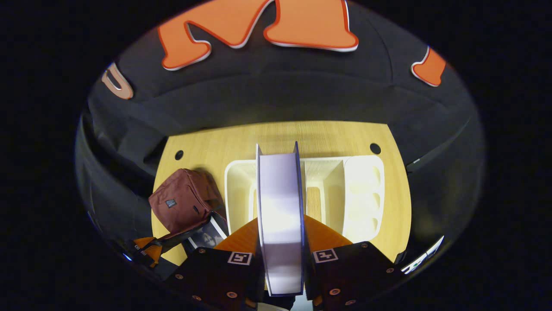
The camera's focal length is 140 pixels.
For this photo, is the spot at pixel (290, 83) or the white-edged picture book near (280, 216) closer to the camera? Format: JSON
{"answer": "white-edged picture book near (280, 216)"}
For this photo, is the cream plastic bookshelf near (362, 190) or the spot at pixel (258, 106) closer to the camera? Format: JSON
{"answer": "cream plastic bookshelf near (362, 190)"}
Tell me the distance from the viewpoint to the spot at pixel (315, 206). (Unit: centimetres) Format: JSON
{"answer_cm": 37.9}
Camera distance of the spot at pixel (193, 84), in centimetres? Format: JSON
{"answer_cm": 22.8}
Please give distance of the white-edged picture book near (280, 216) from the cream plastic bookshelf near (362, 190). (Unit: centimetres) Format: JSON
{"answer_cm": 22.9}
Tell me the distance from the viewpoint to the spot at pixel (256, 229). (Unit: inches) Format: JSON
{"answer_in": 4.6}
